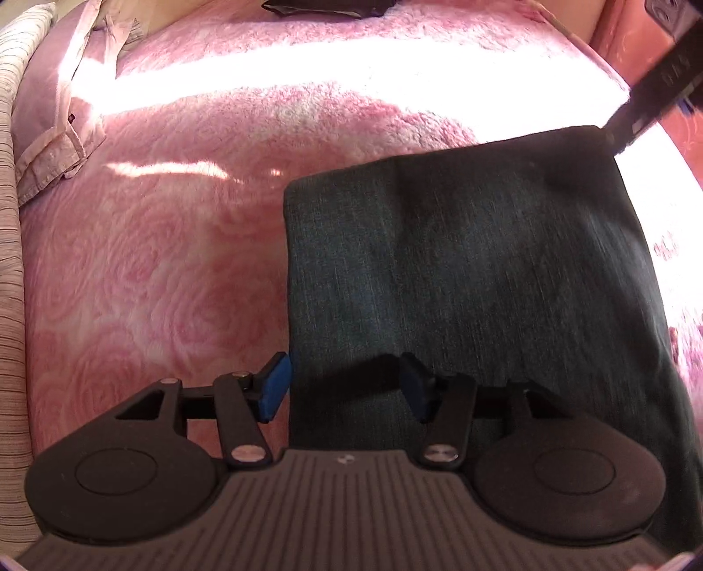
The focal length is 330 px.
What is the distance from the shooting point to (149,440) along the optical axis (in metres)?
0.06

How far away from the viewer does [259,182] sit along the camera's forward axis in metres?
0.27

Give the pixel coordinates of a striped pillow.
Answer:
(9, 285)

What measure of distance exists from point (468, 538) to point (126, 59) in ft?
2.82

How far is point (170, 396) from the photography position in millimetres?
84

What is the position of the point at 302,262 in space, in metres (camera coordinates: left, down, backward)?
(0.025, -0.021, -0.182)

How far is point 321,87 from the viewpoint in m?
0.29

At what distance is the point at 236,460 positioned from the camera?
0.06 metres

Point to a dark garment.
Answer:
[325,6]

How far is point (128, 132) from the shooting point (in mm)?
344

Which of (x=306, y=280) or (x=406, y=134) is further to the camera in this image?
(x=406, y=134)

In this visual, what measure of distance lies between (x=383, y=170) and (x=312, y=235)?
0.222ft

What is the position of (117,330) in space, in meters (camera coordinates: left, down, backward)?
(0.218, 0.030, -0.254)

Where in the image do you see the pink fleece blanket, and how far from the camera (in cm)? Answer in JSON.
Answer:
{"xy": [154, 263], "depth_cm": 26.5}

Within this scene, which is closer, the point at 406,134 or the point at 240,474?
the point at 240,474

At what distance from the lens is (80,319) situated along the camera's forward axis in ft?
0.88

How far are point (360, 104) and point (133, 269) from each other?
26.9cm

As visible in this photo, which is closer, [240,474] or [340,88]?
[240,474]

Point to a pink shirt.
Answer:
(56, 131)

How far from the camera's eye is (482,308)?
0.17m

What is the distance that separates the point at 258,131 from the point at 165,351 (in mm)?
223
